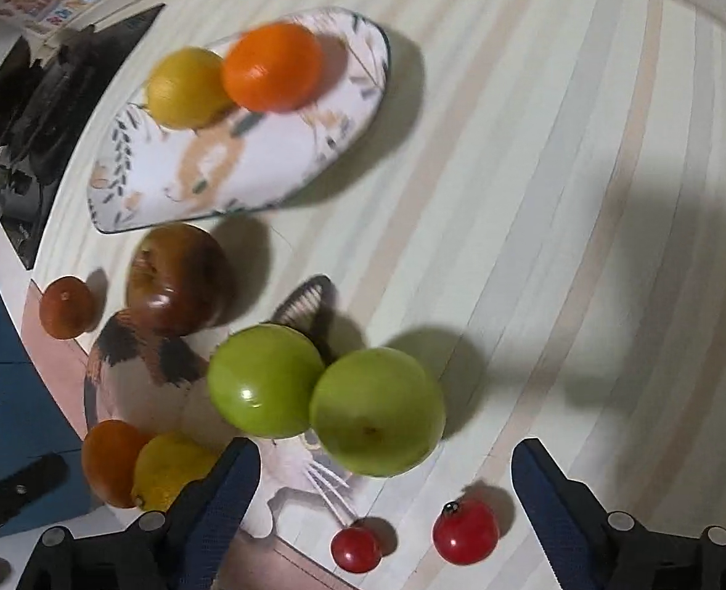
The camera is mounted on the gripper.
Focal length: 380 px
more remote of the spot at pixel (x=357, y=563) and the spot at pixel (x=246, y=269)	The spot at pixel (x=246, y=269)
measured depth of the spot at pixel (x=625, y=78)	0.161m
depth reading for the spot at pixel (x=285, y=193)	0.192m
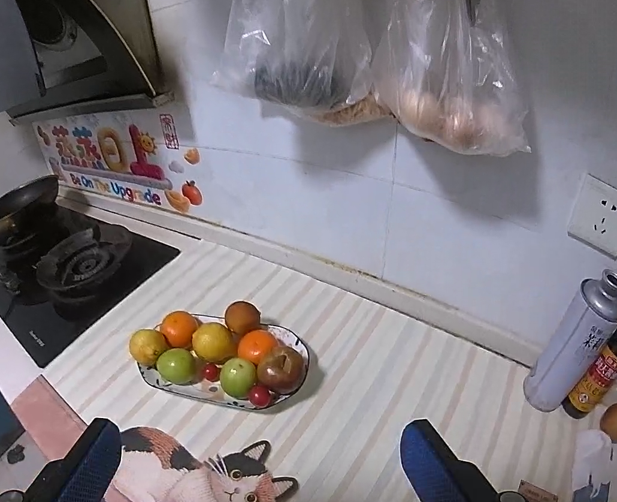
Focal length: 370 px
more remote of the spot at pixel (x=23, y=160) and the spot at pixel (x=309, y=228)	The spot at pixel (x=23, y=160)
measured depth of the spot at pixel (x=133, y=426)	0.458m
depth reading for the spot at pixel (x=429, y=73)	0.330m
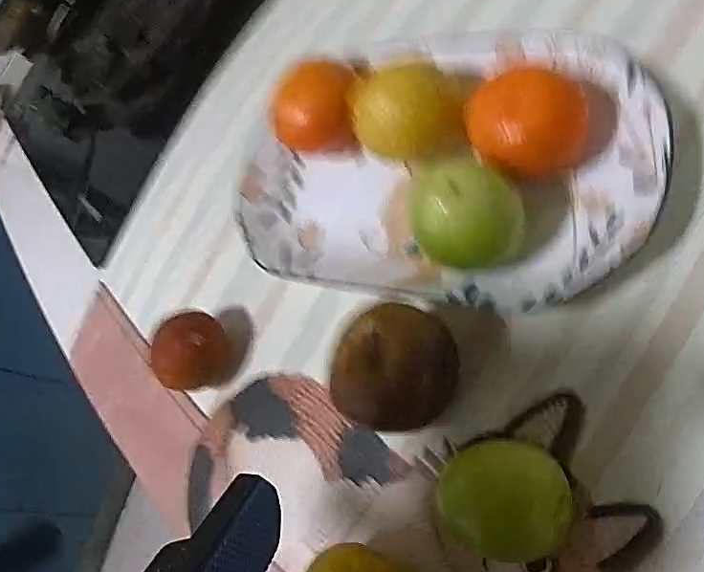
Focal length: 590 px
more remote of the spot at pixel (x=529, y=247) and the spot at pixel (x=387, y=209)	The spot at pixel (x=387, y=209)
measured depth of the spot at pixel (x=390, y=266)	0.328m
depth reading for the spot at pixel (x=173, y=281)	0.467m
